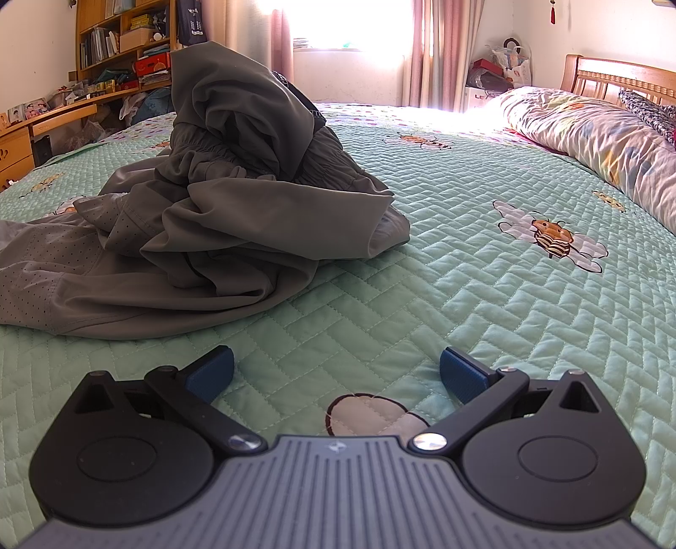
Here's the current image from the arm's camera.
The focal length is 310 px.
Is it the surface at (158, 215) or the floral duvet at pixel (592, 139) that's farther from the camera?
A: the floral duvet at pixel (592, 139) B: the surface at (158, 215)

A: the floral duvet at pixel (592, 139)

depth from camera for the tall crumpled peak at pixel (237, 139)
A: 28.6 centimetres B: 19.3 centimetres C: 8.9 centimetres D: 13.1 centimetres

B: 19.3 centimetres

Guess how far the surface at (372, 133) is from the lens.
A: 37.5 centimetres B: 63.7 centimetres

B: 63.7 centimetres

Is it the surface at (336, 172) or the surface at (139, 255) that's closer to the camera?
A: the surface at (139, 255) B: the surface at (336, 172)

A: the surface at (139, 255)

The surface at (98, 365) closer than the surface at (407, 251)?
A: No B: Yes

B: Yes

